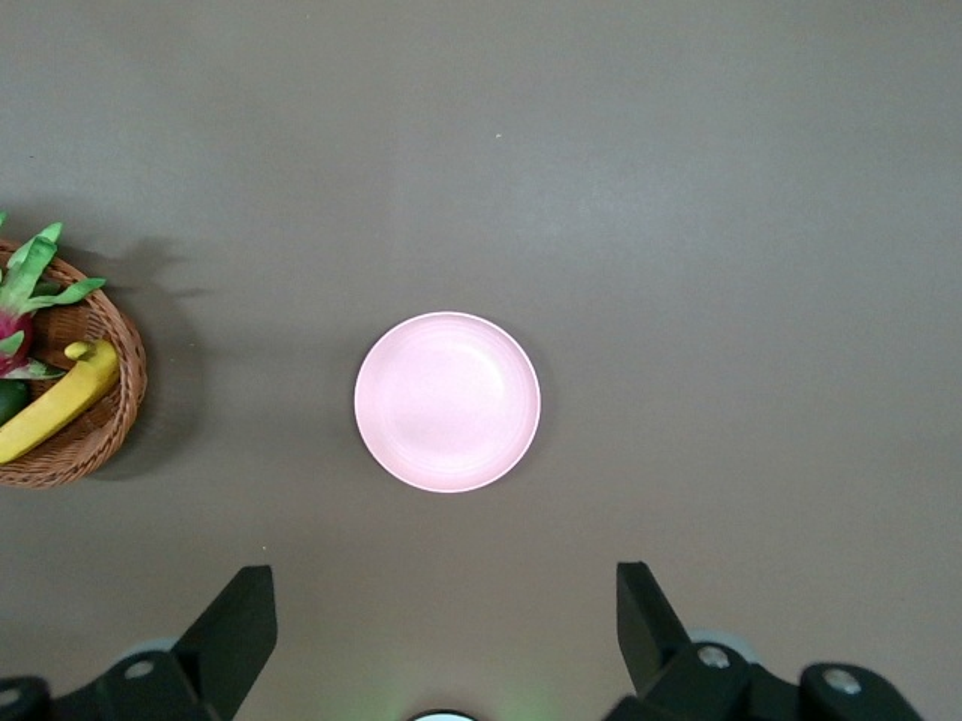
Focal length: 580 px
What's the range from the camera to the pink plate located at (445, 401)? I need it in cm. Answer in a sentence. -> I'd estimate 63.5 cm.
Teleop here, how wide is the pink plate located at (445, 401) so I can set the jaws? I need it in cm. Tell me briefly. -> Approximately 19.9 cm.
